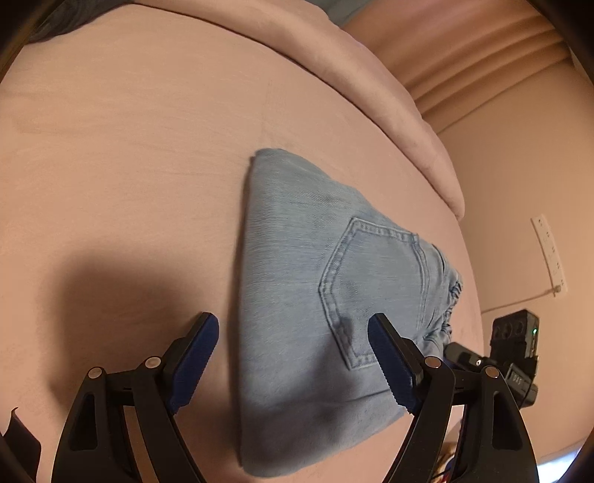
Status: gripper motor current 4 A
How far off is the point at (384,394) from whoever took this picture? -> Approx. 13 cm.
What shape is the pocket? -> Five-sided, with a pointed end
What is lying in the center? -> Folded blue denim clothing
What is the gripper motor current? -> The gripper motor current is 4 A.
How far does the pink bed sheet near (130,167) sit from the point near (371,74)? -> Approx. 50 cm.
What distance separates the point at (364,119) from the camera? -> Approx. 39 cm.
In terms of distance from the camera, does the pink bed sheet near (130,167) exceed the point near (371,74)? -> No.
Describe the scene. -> A folded piece of light blue denim with a stitched pocket lies on a pinkish bed-like surface. Two black gripper fingers with dark blue pads reach in from the bottom. A wall with a white power strip and a curtain are visible in the background.
